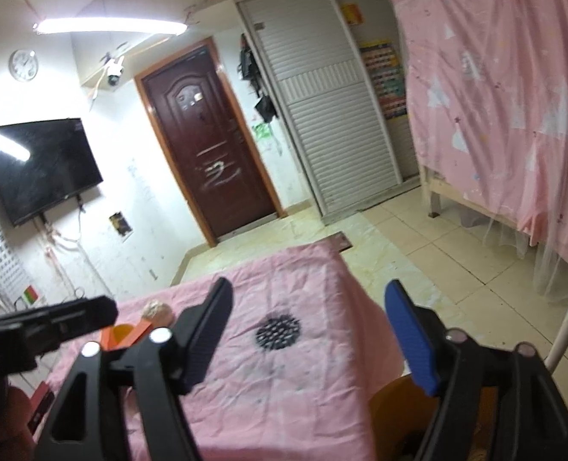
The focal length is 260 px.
### Quick one: how much further out is point x=268, y=191 than point x=323, y=101?
Close to 0.86 meters.

### What's the depth of point x=428, y=264 in this frame?
That's 1.28 meters.

### Depth to point x=199, y=13, please.
It's 1.45 meters away.

### how far away is point x=148, y=73 from the camera in this shot
The camera is 2.11 meters from point x=148, y=73.

### depth of point x=314, y=105
Its depth is about 1.84 meters.

